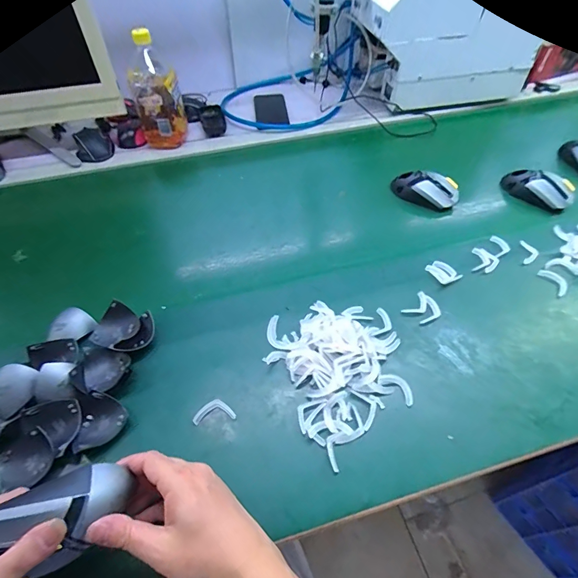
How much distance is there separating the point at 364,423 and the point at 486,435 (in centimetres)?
13.2

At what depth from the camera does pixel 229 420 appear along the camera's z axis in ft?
1.376

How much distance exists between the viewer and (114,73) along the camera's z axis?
2.264 ft

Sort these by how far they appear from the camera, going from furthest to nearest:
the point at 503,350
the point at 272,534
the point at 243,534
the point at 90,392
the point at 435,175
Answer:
the point at 435,175 > the point at 503,350 > the point at 90,392 > the point at 272,534 > the point at 243,534

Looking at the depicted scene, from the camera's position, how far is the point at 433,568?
0.872m

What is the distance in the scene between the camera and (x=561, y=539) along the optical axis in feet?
2.581

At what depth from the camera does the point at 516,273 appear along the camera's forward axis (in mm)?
544

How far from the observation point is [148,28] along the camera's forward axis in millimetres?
687

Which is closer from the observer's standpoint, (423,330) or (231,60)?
(423,330)

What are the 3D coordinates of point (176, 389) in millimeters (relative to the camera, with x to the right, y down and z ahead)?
(-135, 121, 446)

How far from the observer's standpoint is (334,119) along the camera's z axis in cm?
83.8

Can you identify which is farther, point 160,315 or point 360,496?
point 160,315

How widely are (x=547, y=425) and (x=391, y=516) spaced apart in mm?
671

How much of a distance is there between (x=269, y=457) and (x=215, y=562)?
0.403 feet

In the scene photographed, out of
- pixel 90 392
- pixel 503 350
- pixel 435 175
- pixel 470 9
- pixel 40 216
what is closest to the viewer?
pixel 90 392

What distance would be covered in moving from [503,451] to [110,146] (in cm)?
85.3

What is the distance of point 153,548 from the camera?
293mm

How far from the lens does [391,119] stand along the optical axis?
833 millimetres

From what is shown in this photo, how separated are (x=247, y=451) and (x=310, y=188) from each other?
56.9cm

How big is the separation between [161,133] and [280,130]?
9.74 inches

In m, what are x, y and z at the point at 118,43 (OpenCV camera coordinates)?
(-0.298, -0.429, 0.646)

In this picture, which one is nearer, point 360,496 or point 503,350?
point 360,496

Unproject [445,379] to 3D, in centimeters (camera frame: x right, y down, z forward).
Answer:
(19.0, 10.9, 44.8)
